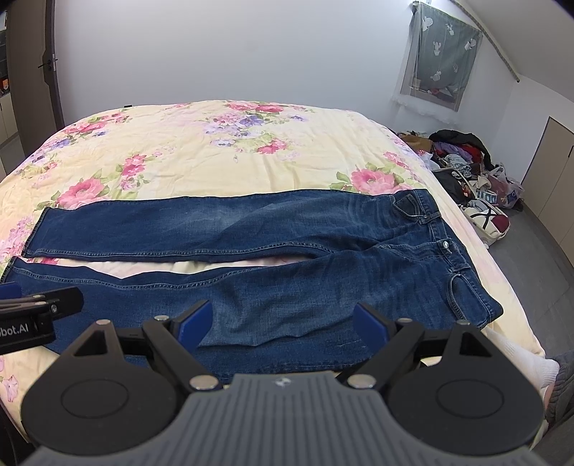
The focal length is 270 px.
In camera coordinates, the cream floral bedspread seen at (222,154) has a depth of 75.9 centimeters.
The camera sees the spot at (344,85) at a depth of 210.4 centimeters.
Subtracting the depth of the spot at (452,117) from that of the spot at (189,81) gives -47.9 centimeters.
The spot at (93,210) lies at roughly 51.8 centimeters from the camera.
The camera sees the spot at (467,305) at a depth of 41.6 centimeters.
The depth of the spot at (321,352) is 36.8 centimeters.
